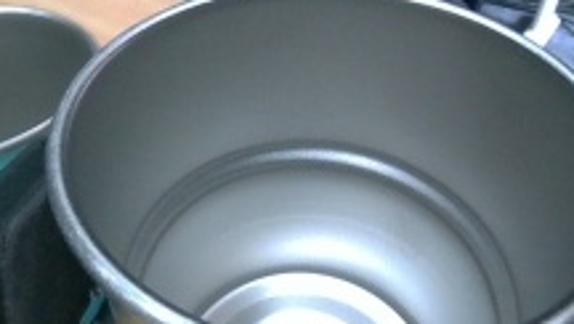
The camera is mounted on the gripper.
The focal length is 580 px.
Query: Compare the depth of the steel cup located at [344, 200] and point [1, 120]. Which is farther?
Result: point [1, 120]
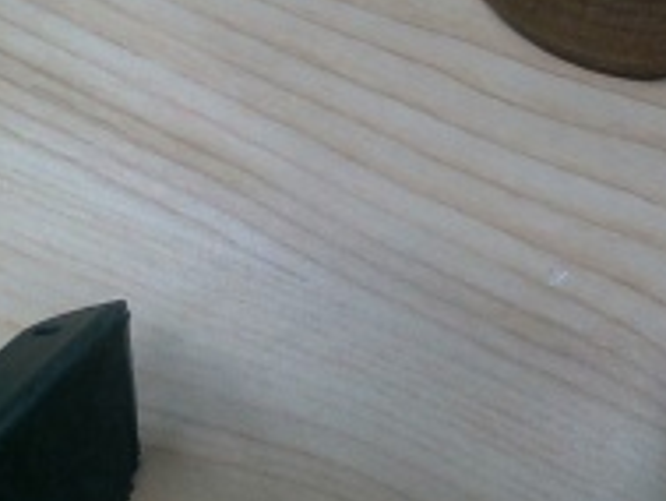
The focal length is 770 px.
Query: Compare the depth of point [399, 75] and point [160, 393]. Which is farther?
Result: point [399, 75]
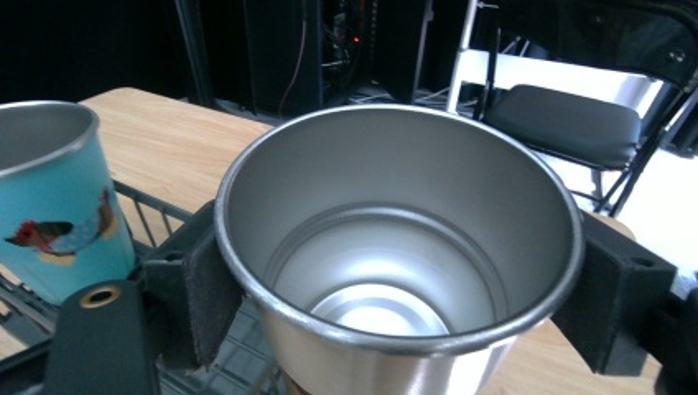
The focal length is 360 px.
Query: Compare the depth of the steel cup located at [395, 247] and point [639, 37]. Which is farther?
Result: point [639, 37]
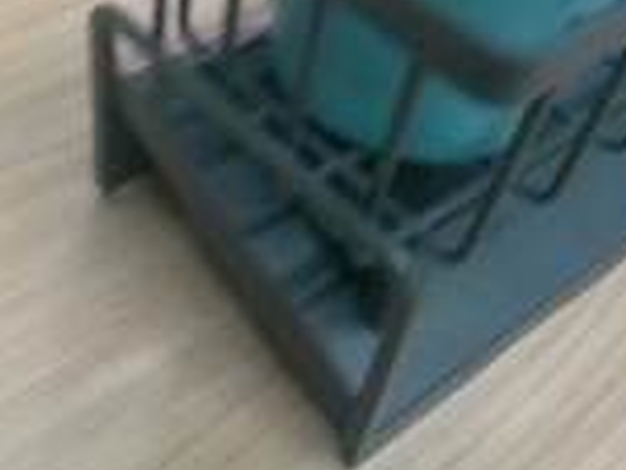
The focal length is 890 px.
Query: Compare the depth of point [397, 10] and point [483, 368]. Which is farther?
Result: point [483, 368]
